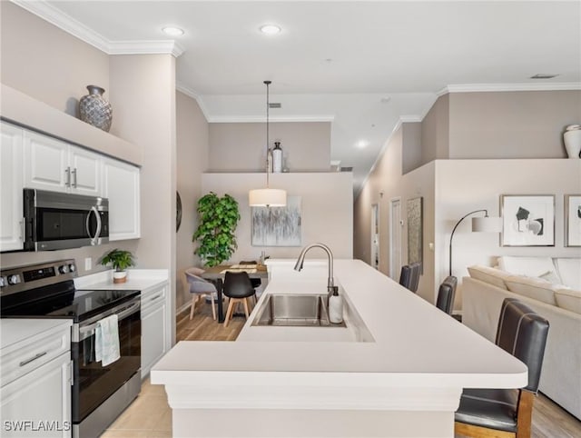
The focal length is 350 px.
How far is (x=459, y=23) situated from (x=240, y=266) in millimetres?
4083

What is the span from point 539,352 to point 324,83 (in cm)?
421

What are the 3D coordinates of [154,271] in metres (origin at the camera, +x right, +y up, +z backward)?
(-1.36, -0.52, -3.50)

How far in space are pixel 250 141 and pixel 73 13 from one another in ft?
12.9

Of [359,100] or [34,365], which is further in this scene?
[359,100]

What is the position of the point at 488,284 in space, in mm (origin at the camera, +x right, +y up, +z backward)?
(2067, -686, -3627)

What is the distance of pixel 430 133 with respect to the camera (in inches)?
242

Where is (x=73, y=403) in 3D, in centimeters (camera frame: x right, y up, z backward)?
(-129, -110, -207)

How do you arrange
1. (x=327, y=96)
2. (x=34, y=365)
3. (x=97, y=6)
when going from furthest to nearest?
(x=327, y=96), (x=97, y=6), (x=34, y=365)

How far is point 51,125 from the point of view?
2295 mm

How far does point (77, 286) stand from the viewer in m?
2.89

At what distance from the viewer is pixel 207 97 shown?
5.92 m

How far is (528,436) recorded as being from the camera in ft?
4.77

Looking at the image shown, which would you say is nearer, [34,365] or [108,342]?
[34,365]

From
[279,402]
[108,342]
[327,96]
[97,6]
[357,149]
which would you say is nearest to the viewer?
[279,402]

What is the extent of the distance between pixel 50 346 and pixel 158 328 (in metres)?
1.33

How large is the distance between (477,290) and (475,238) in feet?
5.14

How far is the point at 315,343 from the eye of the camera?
3.89 ft

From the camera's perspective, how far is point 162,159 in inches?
137

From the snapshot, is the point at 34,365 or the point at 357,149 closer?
the point at 34,365

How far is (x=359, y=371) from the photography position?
981 millimetres

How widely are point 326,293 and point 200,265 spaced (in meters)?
4.12

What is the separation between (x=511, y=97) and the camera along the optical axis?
529cm
